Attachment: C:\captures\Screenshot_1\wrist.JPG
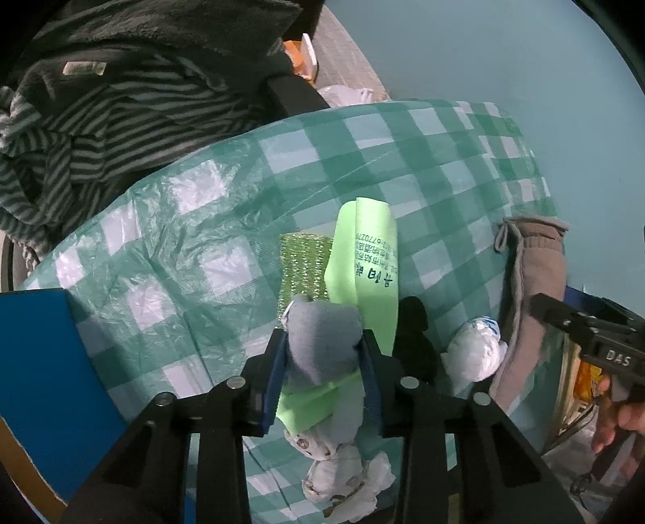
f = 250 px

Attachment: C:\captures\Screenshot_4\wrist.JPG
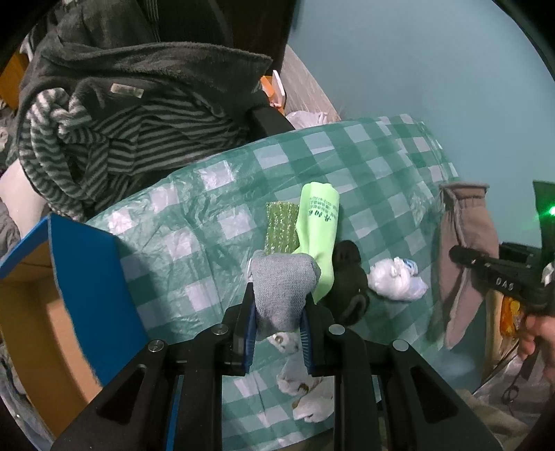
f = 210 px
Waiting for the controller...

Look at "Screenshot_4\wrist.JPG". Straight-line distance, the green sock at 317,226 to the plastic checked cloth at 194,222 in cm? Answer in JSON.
{"estimate_cm": 13.1}
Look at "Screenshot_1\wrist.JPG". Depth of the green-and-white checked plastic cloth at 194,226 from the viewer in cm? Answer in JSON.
{"estimate_cm": 14.7}
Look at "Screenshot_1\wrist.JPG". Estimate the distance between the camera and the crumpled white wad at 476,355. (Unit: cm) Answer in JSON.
{"estimate_cm": 14.3}
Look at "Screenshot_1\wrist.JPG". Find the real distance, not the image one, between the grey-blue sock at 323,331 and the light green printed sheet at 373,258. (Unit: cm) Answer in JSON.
{"estimate_cm": 5.2}
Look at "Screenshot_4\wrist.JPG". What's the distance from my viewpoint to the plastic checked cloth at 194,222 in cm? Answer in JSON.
{"estimate_cm": 22.2}
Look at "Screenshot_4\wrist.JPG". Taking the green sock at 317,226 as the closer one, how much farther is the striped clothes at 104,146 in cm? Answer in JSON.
{"estimate_cm": 9.1}
